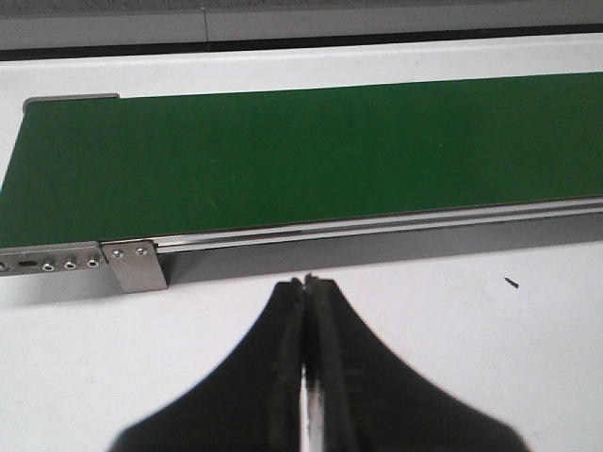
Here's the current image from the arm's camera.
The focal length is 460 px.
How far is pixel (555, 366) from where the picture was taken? 35.6 centimetres.
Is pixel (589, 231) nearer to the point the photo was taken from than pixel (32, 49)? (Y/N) Y.
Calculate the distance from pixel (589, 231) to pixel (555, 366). 15.1 centimetres.
